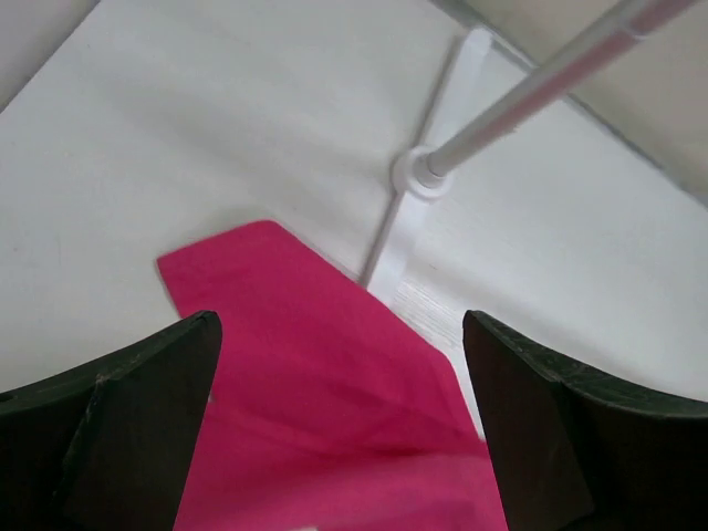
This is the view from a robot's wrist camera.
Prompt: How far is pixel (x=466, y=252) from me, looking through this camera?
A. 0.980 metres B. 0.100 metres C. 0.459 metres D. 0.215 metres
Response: C. 0.459 metres

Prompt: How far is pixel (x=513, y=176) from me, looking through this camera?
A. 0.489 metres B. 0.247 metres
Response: A. 0.489 metres

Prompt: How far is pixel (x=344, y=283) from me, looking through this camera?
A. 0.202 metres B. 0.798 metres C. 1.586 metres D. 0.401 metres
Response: D. 0.401 metres

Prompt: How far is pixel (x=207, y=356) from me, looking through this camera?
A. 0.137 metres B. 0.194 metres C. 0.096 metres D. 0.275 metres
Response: A. 0.137 metres

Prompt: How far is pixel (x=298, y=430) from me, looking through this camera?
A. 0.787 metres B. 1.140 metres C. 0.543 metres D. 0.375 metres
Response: D. 0.375 metres

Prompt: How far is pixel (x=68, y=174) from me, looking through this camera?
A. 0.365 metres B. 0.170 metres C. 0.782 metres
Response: A. 0.365 metres

